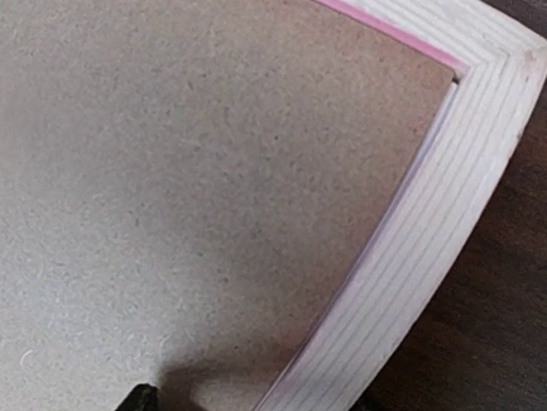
What's the camera's distance to the surface at [252, 170]? Roughly is fine.
Answer:
about 9 cm
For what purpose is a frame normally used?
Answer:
A frame is normally used to hold and border a flat item, such as a picture, for display or protection.
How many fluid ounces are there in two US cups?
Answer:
There are 16 US fluid ounces in two US cups.
Less than 4 cm from the camera: is that where the table @ [514, 321] is?
Answer:
no
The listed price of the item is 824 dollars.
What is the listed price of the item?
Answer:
824 dollars
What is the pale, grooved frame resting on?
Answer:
The pale, grooved frame is resting on a dark brown surface with a wood-like grain.
depth from camera for the surface at [17, 103]
Roughly is fine.
Answer:
about 10 cm
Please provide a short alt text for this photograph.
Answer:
Corner of a whitish frame around a brown board
